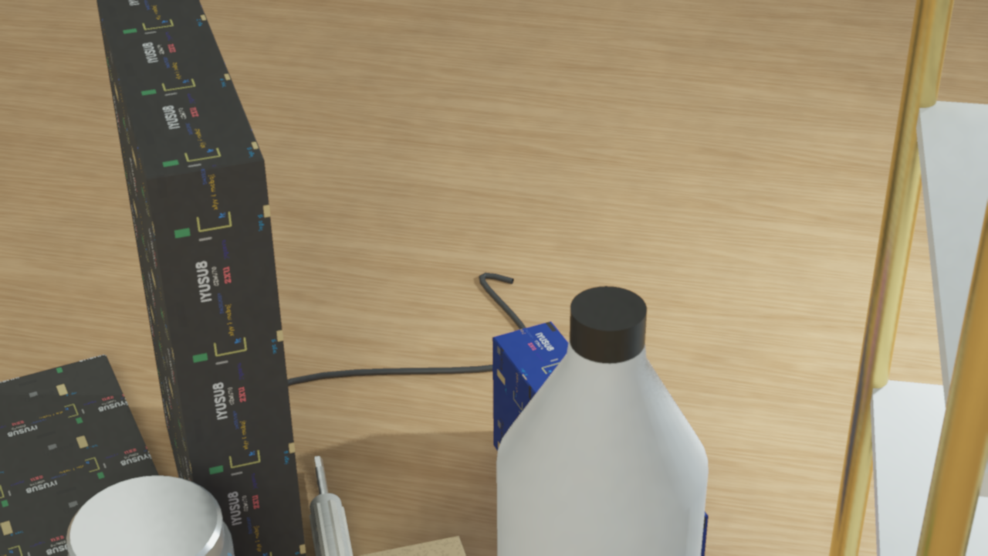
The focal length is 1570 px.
Find the distance between the spot at (134,537) and the camera. (Unit: metres) A rough figure will do. Digits only.
0.7
If I'm looking through this camera, how far away is the spot at (641,140) in metres? A rough figure will do. Digits only.
1.3
Can you tell me whether the spot at (389,201) or the spot at (298,542) is closer to the camera?
spot at (298,542)
Find the depth of the spot at (43,120). (Unit: metres) A rough figure will do. Digits only.
1.4
